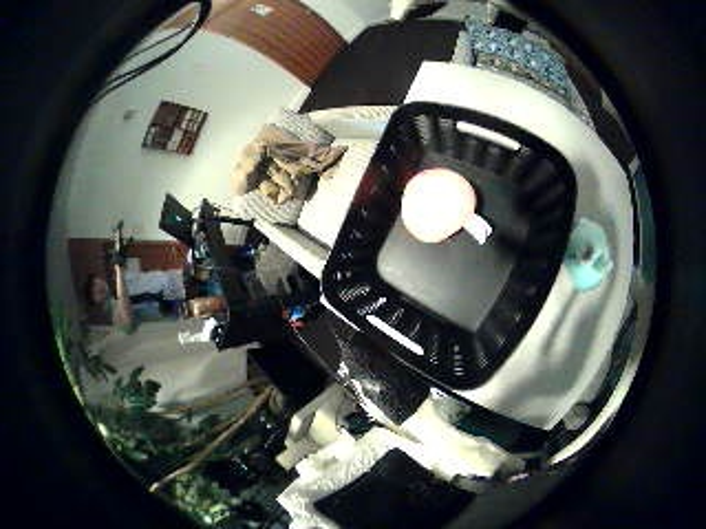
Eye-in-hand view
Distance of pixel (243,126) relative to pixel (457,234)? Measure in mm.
2444 millimeters
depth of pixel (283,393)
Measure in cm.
100.3 centimeters
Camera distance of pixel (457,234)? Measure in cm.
27.8 centimeters
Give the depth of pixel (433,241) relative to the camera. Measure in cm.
24.9 centimeters
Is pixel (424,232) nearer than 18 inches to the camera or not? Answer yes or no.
Yes
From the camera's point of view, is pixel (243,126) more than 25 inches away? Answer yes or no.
Yes
